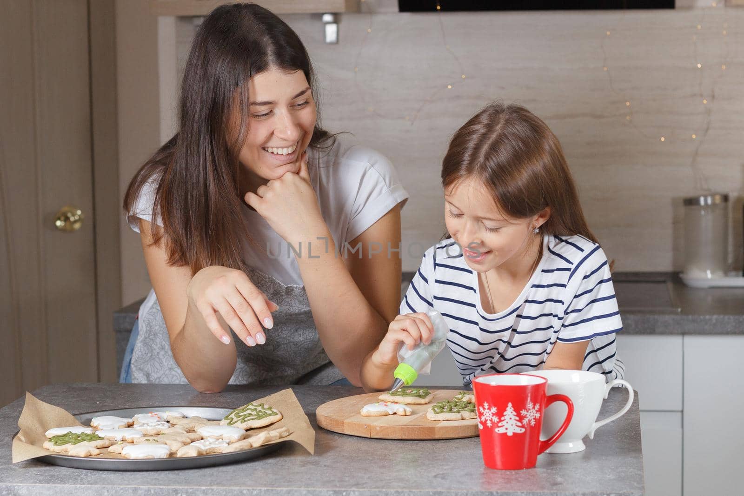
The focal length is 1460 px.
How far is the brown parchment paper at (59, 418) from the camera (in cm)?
171.3
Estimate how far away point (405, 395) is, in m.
1.805
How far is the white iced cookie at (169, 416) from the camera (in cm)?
176.5
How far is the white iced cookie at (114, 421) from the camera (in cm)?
173.1
